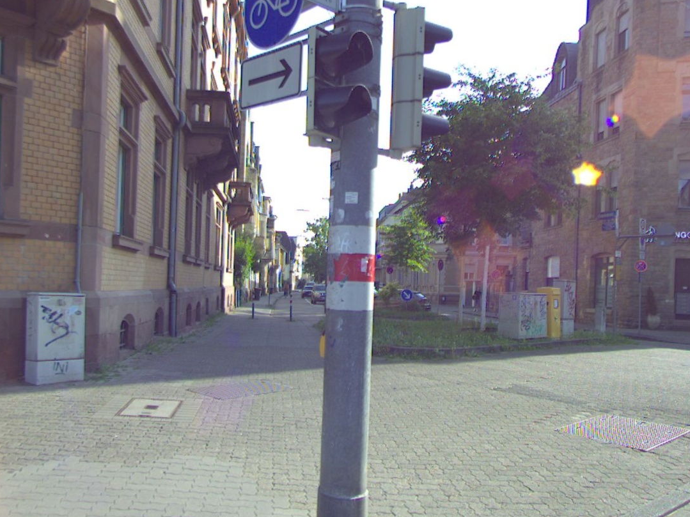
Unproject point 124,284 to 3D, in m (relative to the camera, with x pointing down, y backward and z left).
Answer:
(0.40, -9.81, 3.48)

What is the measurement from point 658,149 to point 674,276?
5.37 metres

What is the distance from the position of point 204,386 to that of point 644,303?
25.6m

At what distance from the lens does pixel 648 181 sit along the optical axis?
2861 centimetres

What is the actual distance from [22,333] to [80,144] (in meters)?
2.44

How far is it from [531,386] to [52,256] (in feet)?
21.4

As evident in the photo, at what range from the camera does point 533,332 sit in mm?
14790

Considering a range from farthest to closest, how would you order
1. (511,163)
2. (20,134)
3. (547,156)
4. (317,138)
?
(547,156) → (511,163) → (20,134) → (317,138)

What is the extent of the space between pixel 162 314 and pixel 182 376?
16.9 feet

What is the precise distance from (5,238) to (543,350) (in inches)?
409

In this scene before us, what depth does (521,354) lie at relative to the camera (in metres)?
12.4

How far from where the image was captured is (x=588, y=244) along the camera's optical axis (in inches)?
1284

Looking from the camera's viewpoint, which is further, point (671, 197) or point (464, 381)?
point (671, 197)

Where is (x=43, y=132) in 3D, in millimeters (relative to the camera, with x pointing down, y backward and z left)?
(-1492, -7690, 3729)

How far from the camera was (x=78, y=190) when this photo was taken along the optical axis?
805 centimetres

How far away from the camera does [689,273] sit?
28.6 meters

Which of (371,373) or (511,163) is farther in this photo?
(511,163)

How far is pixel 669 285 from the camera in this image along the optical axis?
92.6ft

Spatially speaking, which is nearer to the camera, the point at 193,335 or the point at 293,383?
the point at 293,383

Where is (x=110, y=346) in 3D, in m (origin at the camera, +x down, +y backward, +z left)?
(1.20, -8.73, 3.32)

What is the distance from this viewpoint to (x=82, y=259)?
810 centimetres

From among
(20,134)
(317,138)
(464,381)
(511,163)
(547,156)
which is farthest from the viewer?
(547,156)

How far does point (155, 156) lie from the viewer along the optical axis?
13.1 meters
